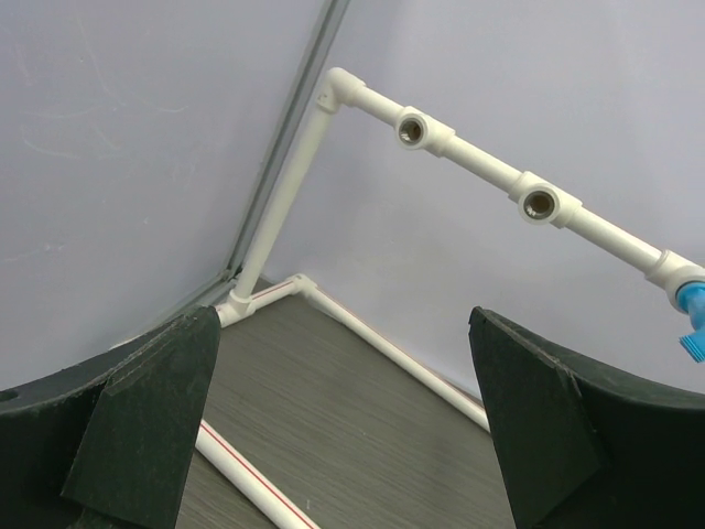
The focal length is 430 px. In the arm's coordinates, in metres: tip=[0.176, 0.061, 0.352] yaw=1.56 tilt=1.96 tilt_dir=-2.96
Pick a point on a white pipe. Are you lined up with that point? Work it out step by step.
White pipe: pixel (278, 507)
Spot straight below the gripper: below the image
Offset right in the image ≈ 0.073 m
Offset up in the image ≈ 0.154 m
Image right, in the arm's axes = (cos(yaw), sin(yaw)) = (cos(1.56), sin(1.56)) = (0.011, 1.000)
Image up, in the arm's axes = (-sin(yaw), cos(yaw)) = (-1.000, 0.011)
Move = offset right · image right + offset up · image up = 0.073 · (0.011, 1.000) + 0.154 · (-1.000, 0.011) = (-0.153, 0.075) m
Target = tip + move = (0.176, 0.061) + (-0.153, 0.075) = (0.023, 0.136) m
Distance to move = √((-0.153)² + 0.075²) = 0.170 m
Lined up (within 0.02 m)? 0.170 ≥ 0.02, so no
